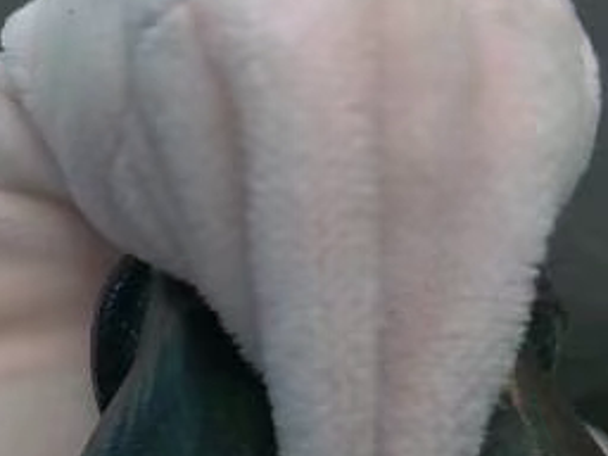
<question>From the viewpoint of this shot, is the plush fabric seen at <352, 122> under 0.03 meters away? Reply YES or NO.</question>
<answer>NO</answer>
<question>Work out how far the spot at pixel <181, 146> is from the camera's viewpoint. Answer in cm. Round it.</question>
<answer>around 6 centimeters</answer>
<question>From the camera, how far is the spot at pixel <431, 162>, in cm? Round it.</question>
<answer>around 6 centimeters</answer>
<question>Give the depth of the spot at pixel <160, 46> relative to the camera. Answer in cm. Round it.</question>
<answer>around 6 centimeters</answer>
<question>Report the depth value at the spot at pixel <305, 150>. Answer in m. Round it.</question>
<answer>around 0.06 meters</answer>
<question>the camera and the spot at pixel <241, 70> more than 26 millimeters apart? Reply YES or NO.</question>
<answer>YES</answer>
